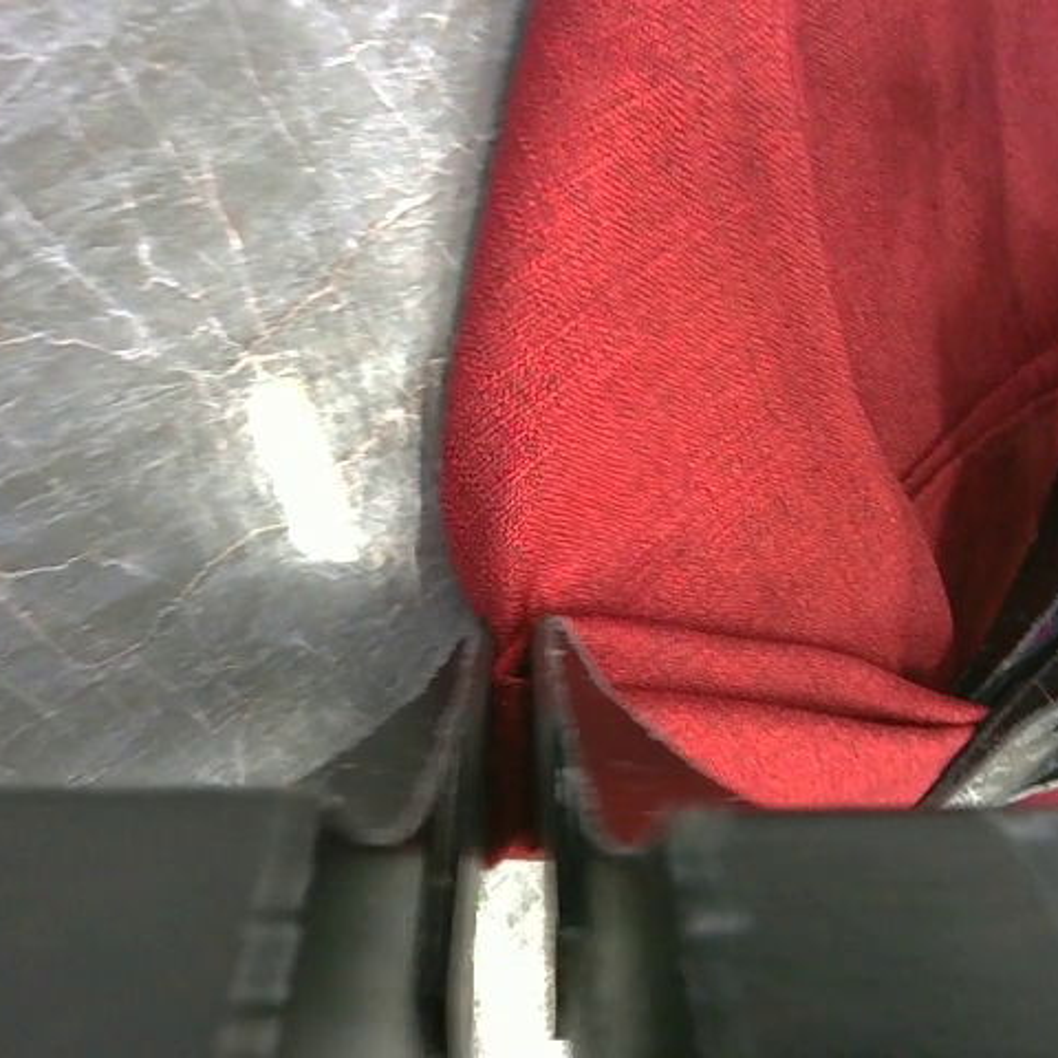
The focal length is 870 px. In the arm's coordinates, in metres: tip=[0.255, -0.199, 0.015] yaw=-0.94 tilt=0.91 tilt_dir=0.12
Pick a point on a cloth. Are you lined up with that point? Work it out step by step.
Cloth: at (801, 258)
Spot straight below the gripper: (487, 630)
Offset right in the picture ≈ 0.066 m
Offset up in the picture ≈ 0.070 m
Picture right, in the arm's axes = (cos(yaw), sin(yaw)) = (cos(-0.94), sin(-0.94)) = (0.590, -0.808)
Picture up, in the arm's axes = (-sin(yaw), cos(yaw)) = (0.808, 0.590)
Move = offset right * picture right + offset up * picture up = 0.066 * (0.590, -0.808) + 0.070 * (0.808, 0.590) = (0.096, -0.012) m
New position = tip + move = (0.255, -0.199) + (0.096, -0.012) = (0.351, -0.211) m
Length of the move = sqrt(0.096^2 + (-0.012)^2) = 0.097 m
Lined up (within 0.02 m)? 0.097 >= 0.02, so no
